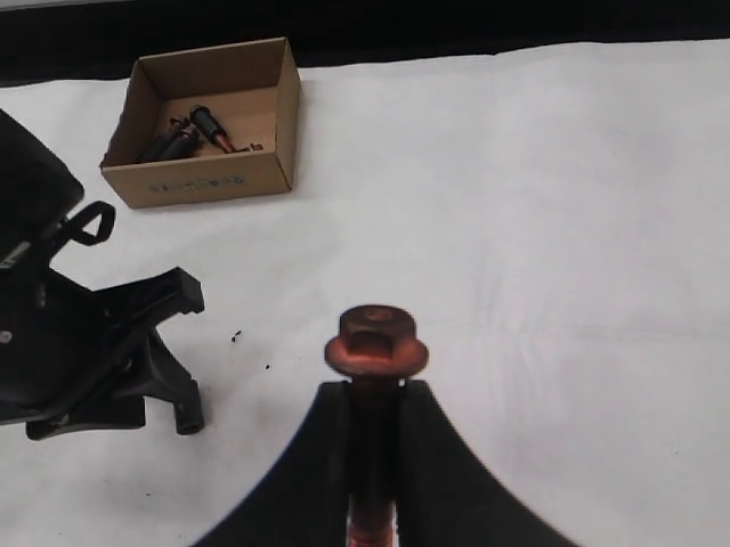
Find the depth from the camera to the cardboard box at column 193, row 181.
About 18.6 inches.

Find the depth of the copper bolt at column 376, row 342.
About 3.9 inches.

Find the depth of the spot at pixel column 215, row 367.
About 15.9 inches.

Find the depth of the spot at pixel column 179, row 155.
About 20.0 inches.

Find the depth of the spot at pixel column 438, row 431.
About 3.6 inches.

